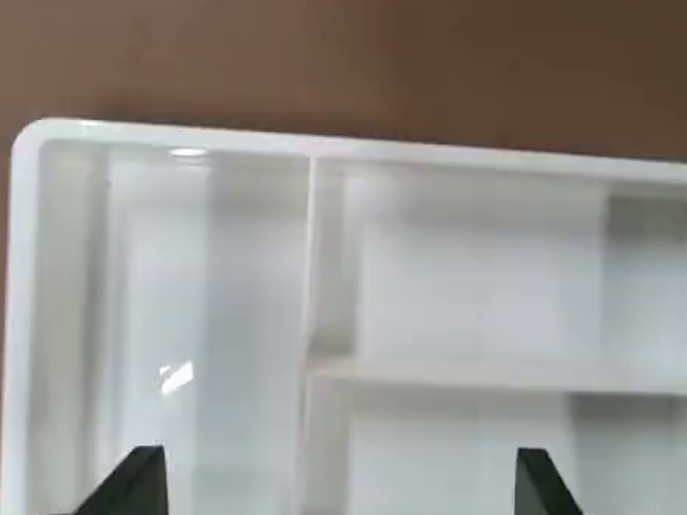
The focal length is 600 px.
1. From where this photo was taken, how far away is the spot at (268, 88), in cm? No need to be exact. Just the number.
21
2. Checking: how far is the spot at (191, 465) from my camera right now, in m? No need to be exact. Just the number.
0.21
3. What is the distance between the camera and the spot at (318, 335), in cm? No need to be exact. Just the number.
21
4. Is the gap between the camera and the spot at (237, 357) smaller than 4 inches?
no
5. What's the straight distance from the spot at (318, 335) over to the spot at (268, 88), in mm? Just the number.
89
